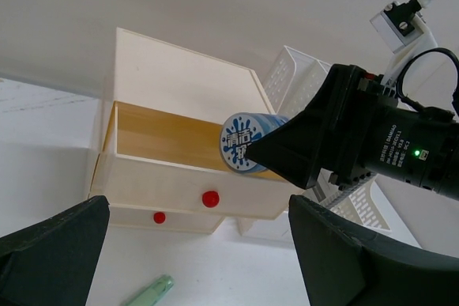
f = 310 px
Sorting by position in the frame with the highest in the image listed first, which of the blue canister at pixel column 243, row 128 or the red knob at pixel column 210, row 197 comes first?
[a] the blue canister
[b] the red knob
[a] the blue canister
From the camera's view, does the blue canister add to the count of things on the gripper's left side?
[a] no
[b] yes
[a] no
